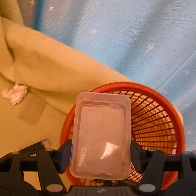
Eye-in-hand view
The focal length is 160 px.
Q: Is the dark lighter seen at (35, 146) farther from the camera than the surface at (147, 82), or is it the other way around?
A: the surface at (147, 82)
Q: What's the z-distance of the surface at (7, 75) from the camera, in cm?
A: 38.2 cm
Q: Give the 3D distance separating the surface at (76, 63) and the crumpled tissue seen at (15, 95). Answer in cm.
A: 20.1 cm
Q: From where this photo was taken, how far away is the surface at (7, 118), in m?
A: 0.362 m
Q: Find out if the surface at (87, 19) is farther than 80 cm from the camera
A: nope
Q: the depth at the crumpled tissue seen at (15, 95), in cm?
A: 39.1 cm
